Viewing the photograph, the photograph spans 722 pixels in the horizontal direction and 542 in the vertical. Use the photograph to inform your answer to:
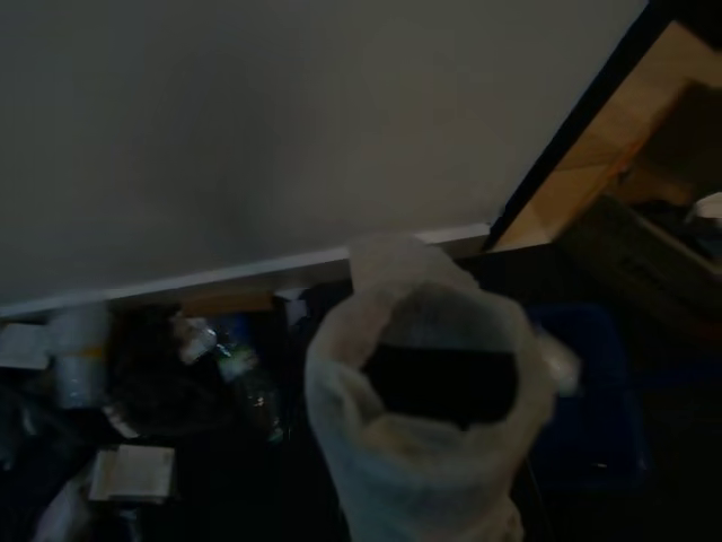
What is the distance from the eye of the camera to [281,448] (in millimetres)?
625

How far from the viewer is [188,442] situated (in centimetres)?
61.6

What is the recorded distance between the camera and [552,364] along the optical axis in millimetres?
645

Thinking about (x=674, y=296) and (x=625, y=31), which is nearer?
(x=625, y=31)

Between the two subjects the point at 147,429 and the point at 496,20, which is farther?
the point at 147,429

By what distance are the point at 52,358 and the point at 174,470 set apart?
210 millimetres

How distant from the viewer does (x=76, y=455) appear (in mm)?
546

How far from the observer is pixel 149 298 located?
0.623m

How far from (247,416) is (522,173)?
47.2cm

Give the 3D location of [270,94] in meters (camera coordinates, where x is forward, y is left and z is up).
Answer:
(0.343, 0.071, 0.130)

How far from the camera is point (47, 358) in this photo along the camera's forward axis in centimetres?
58.0

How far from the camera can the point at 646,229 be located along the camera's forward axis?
0.606m

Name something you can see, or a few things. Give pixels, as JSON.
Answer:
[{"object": "pale open bag", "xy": [423, 417]}]

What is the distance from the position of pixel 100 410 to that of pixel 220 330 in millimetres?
176

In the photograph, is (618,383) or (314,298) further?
(314,298)

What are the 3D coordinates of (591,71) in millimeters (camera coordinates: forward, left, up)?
(405, -200, 174)

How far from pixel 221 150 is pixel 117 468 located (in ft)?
1.417

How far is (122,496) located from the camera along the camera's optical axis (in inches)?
21.58
